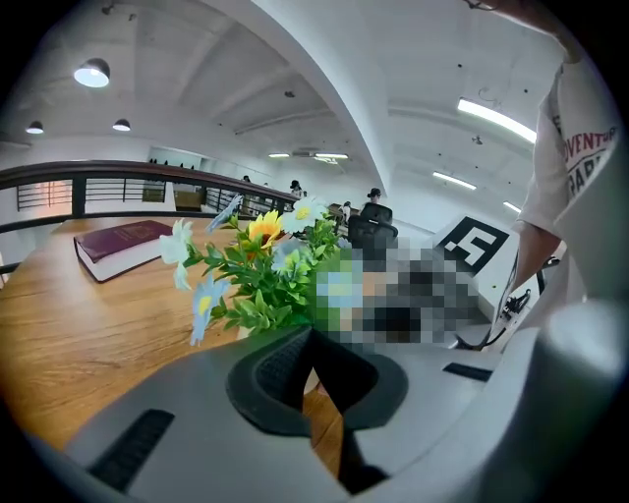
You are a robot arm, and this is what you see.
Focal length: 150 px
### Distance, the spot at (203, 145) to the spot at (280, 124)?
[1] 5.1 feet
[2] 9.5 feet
[2] 9.5 feet

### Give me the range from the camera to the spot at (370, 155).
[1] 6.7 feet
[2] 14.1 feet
[1] 6.7 feet

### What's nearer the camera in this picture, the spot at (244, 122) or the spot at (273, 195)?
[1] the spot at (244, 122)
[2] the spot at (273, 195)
[2] the spot at (273, 195)

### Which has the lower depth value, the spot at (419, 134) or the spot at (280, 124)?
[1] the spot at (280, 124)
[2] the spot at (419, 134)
[2] the spot at (419, 134)

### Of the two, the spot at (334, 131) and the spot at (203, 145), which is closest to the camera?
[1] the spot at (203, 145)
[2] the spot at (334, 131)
[2] the spot at (334, 131)

